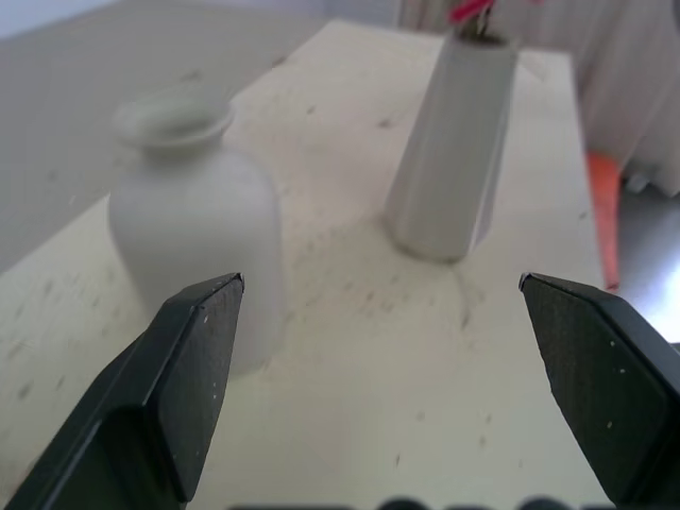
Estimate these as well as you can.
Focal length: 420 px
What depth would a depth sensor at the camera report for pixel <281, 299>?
23.2 cm
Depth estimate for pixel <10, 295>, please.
25.8 cm
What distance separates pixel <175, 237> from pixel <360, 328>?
13.1 cm
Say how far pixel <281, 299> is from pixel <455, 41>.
16.9 cm
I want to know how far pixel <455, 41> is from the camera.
22.4 cm
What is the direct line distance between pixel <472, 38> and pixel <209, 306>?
21.6 cm
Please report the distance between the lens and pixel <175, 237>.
16.1 cm
